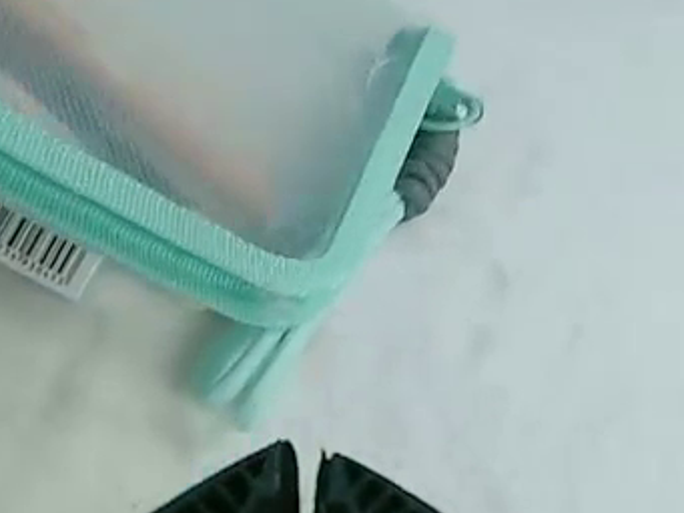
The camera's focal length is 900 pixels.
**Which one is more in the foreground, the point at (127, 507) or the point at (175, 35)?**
the point at (127, 507)

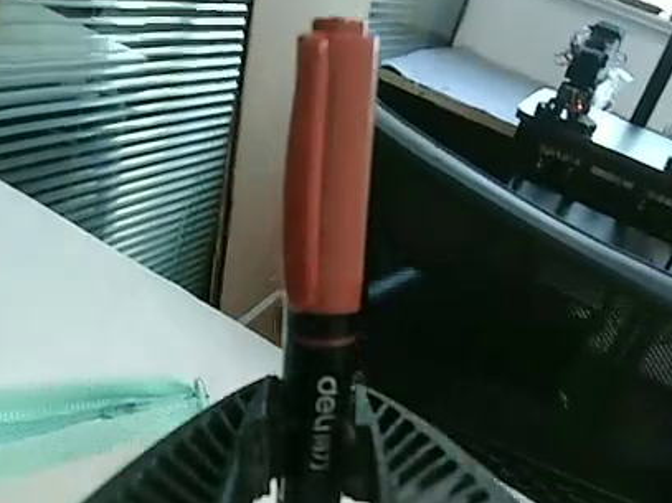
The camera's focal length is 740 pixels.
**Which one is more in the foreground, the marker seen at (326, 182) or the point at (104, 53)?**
the marker seen at (326, 182)

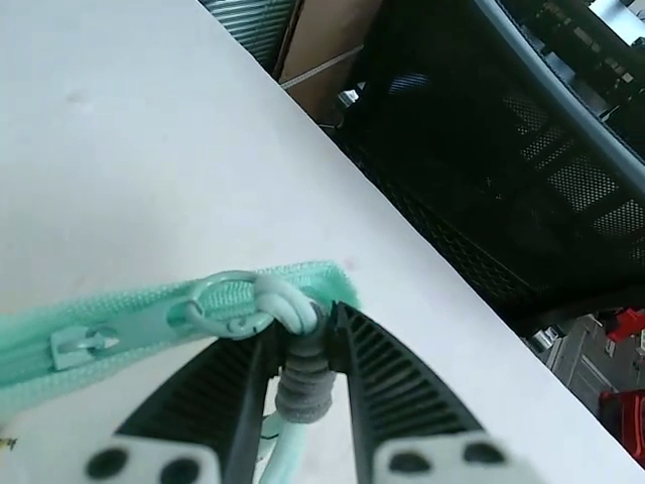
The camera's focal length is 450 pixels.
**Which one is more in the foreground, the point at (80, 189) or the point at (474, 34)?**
the point at (80, 189)

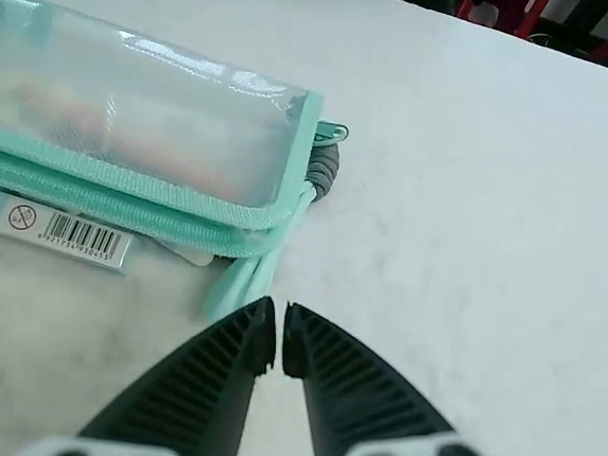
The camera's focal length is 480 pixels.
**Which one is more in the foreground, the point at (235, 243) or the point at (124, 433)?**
the point at (124, 433)

